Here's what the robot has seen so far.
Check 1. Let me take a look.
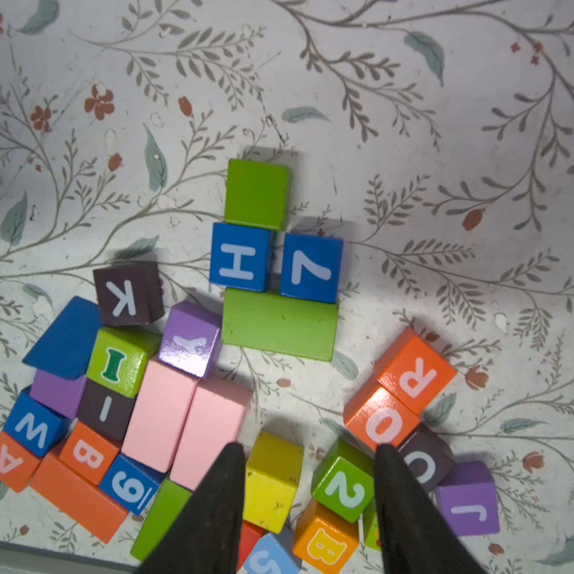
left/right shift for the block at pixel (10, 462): 18.5 cm to the left
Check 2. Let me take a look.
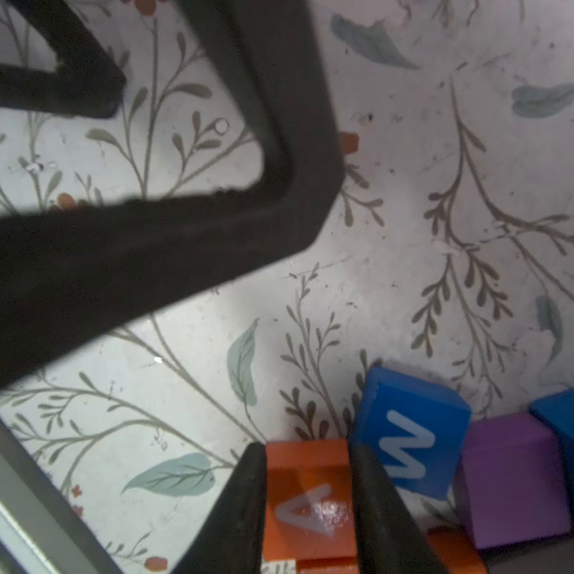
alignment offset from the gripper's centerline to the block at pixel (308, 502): 0.1 cm to the left, 1.4 cm down
